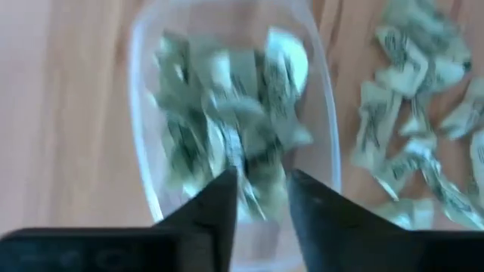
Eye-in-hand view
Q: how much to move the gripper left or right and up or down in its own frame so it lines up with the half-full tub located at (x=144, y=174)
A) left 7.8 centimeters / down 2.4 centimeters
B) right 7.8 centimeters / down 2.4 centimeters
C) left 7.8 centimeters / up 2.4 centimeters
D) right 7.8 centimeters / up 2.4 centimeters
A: A
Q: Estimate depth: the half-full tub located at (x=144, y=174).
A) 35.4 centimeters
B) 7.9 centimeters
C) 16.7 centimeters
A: C
